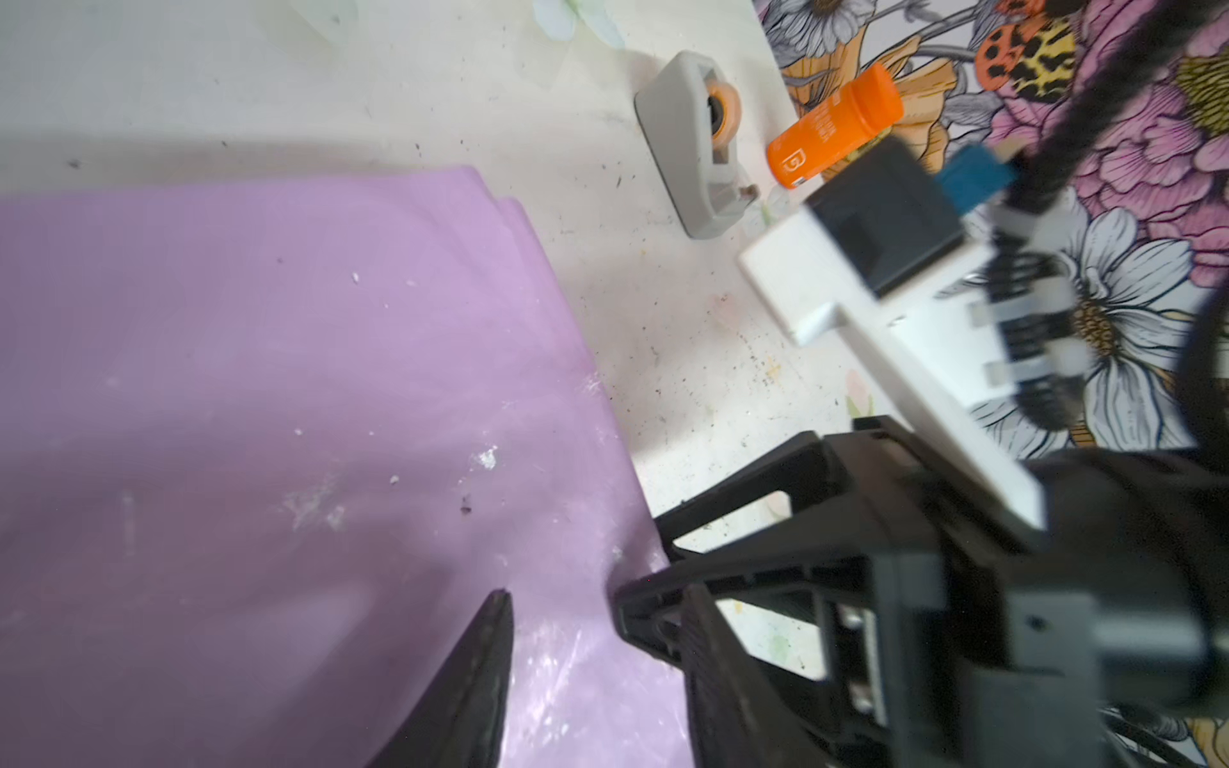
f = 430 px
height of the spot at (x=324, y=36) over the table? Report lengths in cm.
It's 0.0 centimetres up.
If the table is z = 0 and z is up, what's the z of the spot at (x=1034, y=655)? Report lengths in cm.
It's 16.9 centimetres up.
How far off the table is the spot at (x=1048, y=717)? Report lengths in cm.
It's 16.7 centimetres up.
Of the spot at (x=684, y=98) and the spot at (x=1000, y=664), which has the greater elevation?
The spot at (x=1000, y=664) is higher.
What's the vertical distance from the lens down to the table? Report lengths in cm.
It's 19.9 centimetres up.
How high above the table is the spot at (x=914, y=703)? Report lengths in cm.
Its height is 14.4 centimetres.
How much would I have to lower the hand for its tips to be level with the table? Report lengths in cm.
I'd estimate 11.2 centimetres.
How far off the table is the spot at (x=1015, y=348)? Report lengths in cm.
It's 17.4 centimetres up.
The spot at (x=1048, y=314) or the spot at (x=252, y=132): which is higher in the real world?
It's the spot at (x=1048, y=314).
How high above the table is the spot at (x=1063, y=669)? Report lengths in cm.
Its height is 17.1 centimetres.
